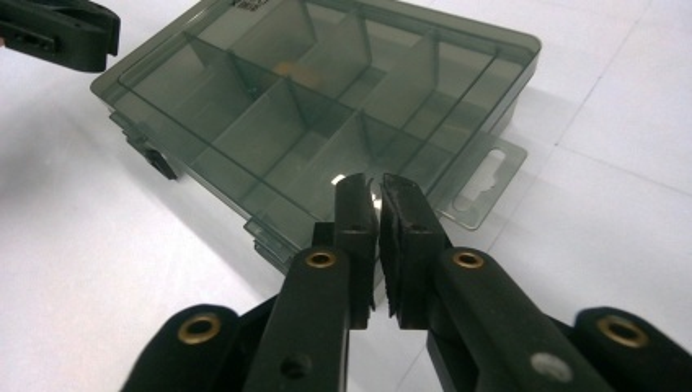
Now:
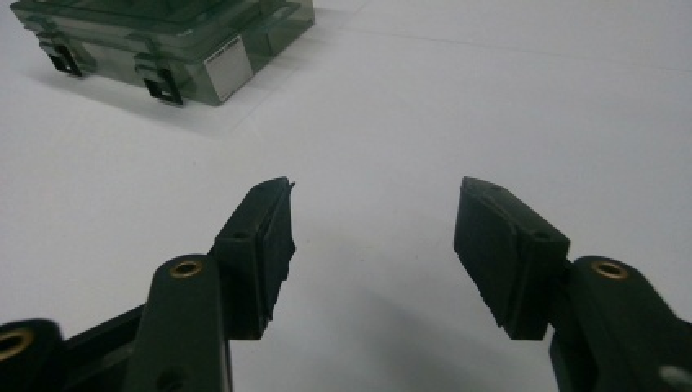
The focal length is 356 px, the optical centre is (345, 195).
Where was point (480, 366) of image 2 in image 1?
out of view
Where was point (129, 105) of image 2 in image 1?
[240, 261]
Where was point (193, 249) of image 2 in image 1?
out of view
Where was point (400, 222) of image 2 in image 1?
out of view
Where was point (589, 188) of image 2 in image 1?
out of view
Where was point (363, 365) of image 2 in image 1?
out of view
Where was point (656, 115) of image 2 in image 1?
out of view
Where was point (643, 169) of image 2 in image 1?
out of view
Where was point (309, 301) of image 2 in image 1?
out of view
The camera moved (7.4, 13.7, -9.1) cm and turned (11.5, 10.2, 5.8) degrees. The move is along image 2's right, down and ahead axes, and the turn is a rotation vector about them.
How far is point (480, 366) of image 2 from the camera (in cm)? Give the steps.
Match in image 1: out of view, so can't triangulate
Depth ~ 11.7 cm
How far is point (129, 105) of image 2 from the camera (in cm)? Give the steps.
Match in image 1: (240, 261)
Lens distortion: small
Corrected for the turn = (240, 261) rotated by (-11.5, -10.2, -5.8) degrees = (169, 363)
Shift in y = 363 - 105 = 258 px
Pixels from centre = 363 - 195 = 168 px
Depth = (focal length * move down - pixels from centre * move ahead) / shift = (356 * 13.7 - 168 * (-9.1)) / 258 = (4877.2 - (-1528.8)) / 258 = 6406 / 258 = 24.8 cm
